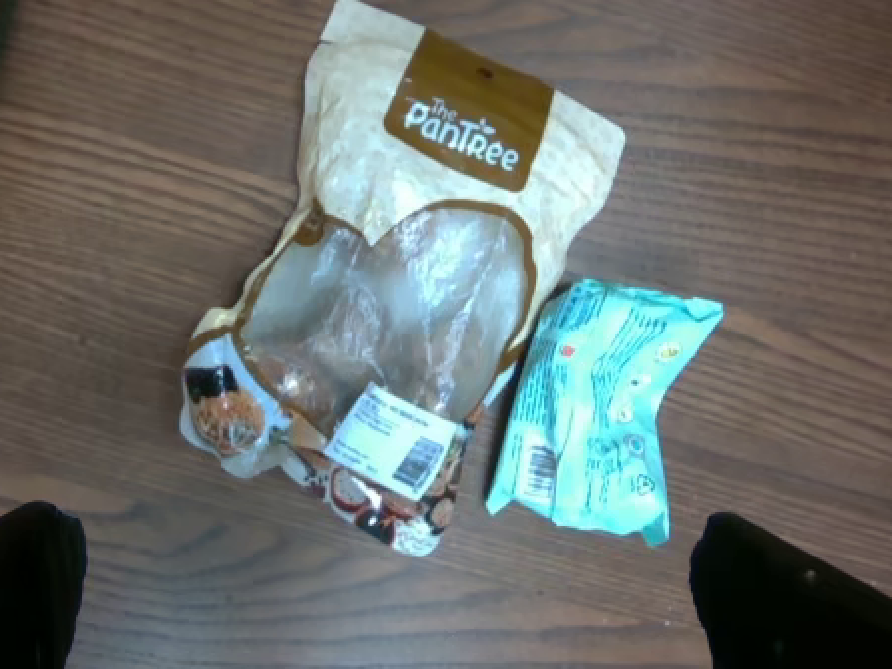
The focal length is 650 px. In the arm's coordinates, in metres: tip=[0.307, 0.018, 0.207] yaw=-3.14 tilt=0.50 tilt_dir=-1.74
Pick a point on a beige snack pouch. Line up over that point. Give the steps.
Beige snack pouch: pixel (347, 369)
Spot straight below the gripper: (339, 406)
Offset right in the image ≈ 0.003 m
Offset up in the image ≈ 0.016 m
Image right, in the arm's axes = (cos(yaw), sin(yaw)) = (cos(-3.14), sin(-3.14)) = (-1.000, -0.002)
Image up, in the arm's axes = (-sin(yaw), cos(yaw)) = (0.002, -1.000)
Move = offset right × image right + offset up × image up = 0.003 × (-1.000, -0.002) + 0.016 × (0.002, -1.000) = (-0.003, -0.016) m
Goal = tip + move = (0.307, 0.018) + (-0.003, -0.016) = (0.304, 0.002) m
Length of the move = √((-0.003)² + (-0.016)²) = 0.016 m
Lined up before moving (within 0.02 m)? 0.016 < 0.02, so yes
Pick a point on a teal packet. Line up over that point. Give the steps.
Teal packet: pixel (622, 333)
Spot straight below the gripper: (339, 406)
Offset right in the image ≈ 0.124 m
Offset up in the image ≈ 0.033 m
Image right, in the arm's axes = (cos(yaw), sin(yaw)) = (cos(-3.14), sin(-3.14)) = (-1.000, -0.002)
Image up, in the arm's axes = (-sin(yaw), cos(yaw)) = (0.002, -1.000)
Move = offset right × image right + offset up × image up = 0.124 × (-1.000, -0.002) + 0.033 × (0.002, -1.000) = (-0.124, -0.033) m
Goal = tip + move = (0.307, 0.018) + (-0.124, -0.033) = (0.183, -0.015) m
Length of the move = √((-0.124)² + (-0.033)²) = 0.128 m
Lined up before moving (within 0.02 m)? 0.128 ≥ 0.02, so no
